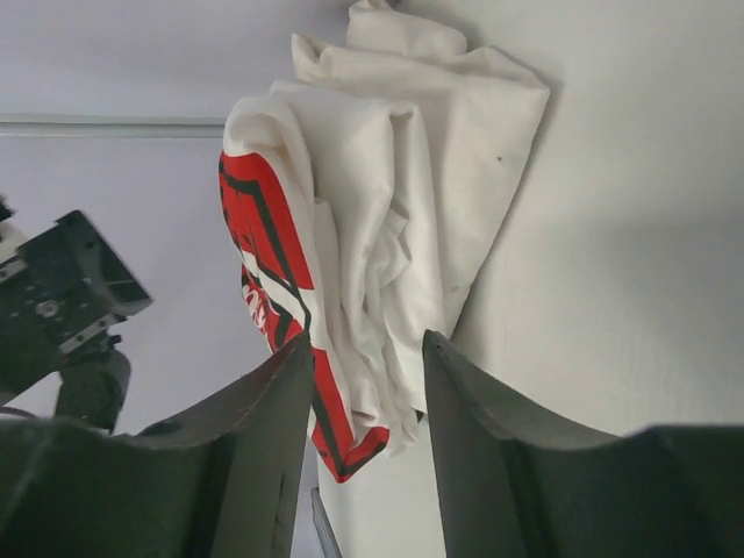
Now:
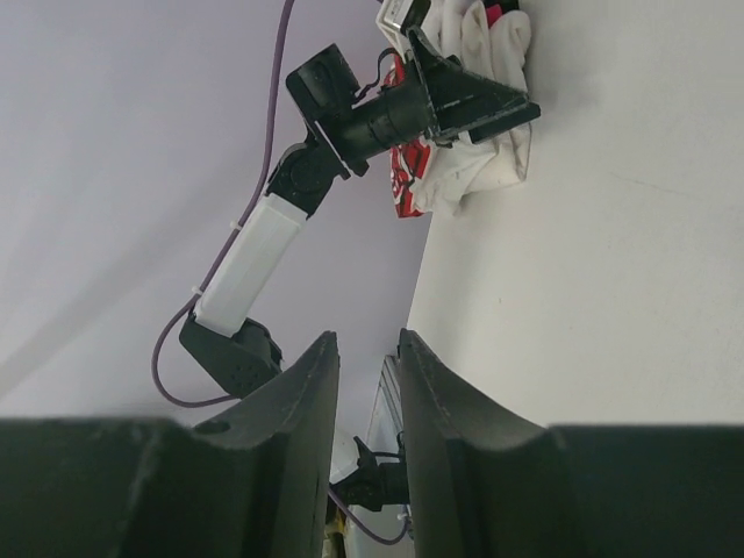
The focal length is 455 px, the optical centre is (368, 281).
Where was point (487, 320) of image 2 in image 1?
hidden
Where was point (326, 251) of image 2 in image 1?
hidden
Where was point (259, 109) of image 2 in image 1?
hidden
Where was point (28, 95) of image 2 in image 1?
out of view
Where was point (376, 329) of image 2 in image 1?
hidden
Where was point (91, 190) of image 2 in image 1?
out of view
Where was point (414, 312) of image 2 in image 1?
hidden
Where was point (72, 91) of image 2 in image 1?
out of view
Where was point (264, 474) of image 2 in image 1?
on the gripper
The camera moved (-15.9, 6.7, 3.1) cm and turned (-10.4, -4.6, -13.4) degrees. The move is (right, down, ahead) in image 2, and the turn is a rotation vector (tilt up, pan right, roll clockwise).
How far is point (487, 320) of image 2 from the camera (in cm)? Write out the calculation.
Same point in image 1: hidden, so can't triangulate
Depth: about 57.5 cm
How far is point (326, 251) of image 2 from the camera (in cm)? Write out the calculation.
Same point in image 1: hidden, so can't triangulate
Depth: about 87.7 cm
